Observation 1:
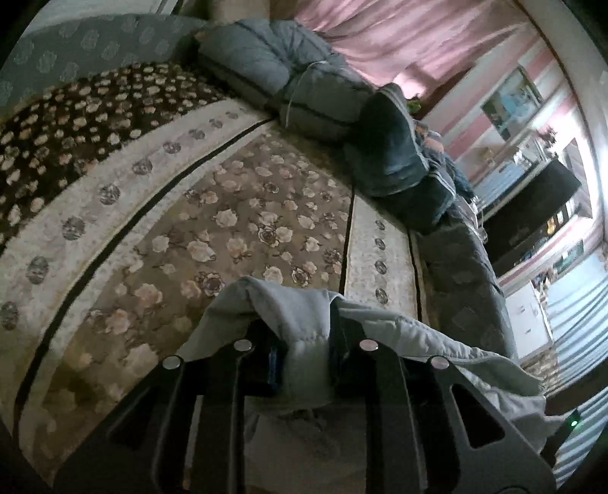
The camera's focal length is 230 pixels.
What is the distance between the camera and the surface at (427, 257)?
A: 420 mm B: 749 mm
B: 749 mm
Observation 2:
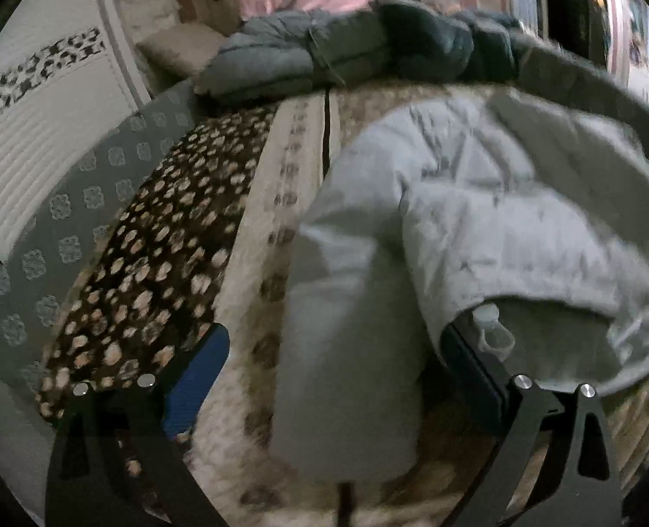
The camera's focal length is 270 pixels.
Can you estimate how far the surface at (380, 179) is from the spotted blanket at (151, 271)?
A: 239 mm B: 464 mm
B: 464 mm
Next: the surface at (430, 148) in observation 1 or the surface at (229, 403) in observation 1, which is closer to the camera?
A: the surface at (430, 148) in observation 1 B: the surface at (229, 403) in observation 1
B: the surface at (229, 403) in observation 1
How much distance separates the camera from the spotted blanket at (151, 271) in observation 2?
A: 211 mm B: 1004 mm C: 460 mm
C: 460 mm
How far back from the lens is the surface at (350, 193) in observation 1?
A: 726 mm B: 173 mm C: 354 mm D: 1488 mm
A: 726 mm
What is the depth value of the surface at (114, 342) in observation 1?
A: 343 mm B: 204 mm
B: 204 mm
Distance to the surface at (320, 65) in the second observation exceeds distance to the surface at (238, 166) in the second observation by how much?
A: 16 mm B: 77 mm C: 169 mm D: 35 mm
C: 169 mm
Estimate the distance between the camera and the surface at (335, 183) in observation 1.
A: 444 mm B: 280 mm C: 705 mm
C: 705 mm
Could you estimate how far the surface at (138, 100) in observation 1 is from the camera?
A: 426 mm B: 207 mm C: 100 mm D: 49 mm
A: 426 mm
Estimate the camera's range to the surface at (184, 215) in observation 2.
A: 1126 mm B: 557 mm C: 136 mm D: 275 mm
B: 557 mm
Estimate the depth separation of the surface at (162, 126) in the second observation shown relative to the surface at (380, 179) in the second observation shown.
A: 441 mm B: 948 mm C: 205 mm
A: 441 mm
